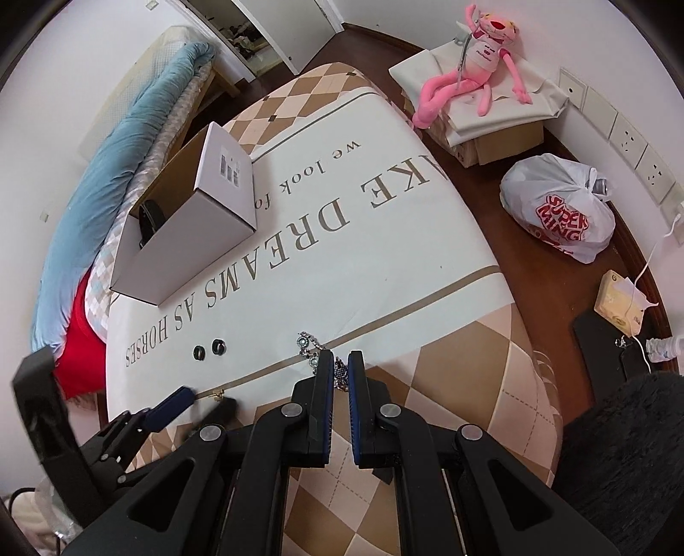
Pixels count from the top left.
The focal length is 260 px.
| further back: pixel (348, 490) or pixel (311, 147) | Pixel (311, 147). |
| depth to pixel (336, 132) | 22.2 centimetres. |
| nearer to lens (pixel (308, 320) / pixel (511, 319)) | Pixel (511, 319). |
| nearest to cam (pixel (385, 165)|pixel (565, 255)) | Pixel (385, 165). |
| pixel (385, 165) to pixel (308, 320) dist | 12.9 centimetres. |
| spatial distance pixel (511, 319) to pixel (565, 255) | 56.3 centimetres. |
